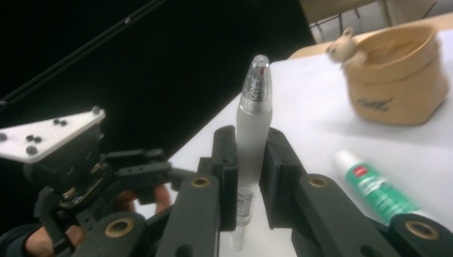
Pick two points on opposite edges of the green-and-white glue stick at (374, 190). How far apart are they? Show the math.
Physical span: about 2.1 cm
Endpoints: (366, 200), (385, 180)
Span in pixels = sqrt((385 - 366)^2 + (200 - 180)^2) = 28 px
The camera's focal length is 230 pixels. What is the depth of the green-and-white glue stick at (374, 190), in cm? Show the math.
Depth = focal length * physical span / span in pixels = 230 * 2.1 / 28 = 17.2 cm
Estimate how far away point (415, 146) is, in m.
0.213
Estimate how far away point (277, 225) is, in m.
0.080
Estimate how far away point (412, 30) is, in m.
0.222
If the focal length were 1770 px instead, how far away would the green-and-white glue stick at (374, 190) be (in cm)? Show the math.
Depth = focal length * physical span / span in pixels = 1770 * 2.1 / 28 = 132.8 cm
